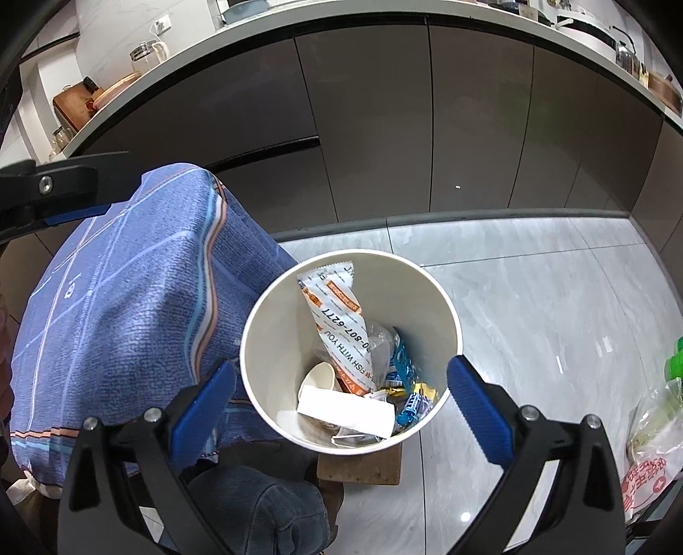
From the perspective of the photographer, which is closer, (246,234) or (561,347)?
(246,234)

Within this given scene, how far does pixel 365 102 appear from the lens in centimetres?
57.1

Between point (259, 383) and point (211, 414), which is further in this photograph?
point (259, 383)

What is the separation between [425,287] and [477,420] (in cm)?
17.0

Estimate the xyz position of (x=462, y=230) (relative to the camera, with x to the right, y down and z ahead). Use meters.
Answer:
(0.438, -0.196, 0.883)

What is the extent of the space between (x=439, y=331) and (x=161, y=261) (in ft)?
0.813

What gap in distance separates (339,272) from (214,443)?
21.1cm

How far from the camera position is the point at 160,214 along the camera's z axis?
217mm

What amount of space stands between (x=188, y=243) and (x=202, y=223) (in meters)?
0.030

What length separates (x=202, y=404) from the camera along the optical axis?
0.251ft

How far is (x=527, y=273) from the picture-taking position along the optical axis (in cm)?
72.4

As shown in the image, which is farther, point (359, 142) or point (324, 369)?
point (359, 142)

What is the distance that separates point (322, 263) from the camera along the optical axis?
271 millimetres

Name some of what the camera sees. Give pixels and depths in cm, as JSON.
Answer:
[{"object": "teal blister pack", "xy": [403, 362], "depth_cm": 33.9}, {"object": "brown board", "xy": [362, 468], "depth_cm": 32.9}, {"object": "blue checked tablecloth", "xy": [128, 307], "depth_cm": 14.4}, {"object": "white box", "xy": [345, 412], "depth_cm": 27.5}, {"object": "cream round waste bin", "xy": [273, 307], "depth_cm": 25.8}, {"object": "paper cup", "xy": [319, 376], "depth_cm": 34.0}]

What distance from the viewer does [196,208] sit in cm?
21.0

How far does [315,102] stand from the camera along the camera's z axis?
1.867ft

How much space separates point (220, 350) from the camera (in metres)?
0.205

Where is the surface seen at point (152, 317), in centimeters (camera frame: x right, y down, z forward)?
(-12.8, 2.3, 14.2)
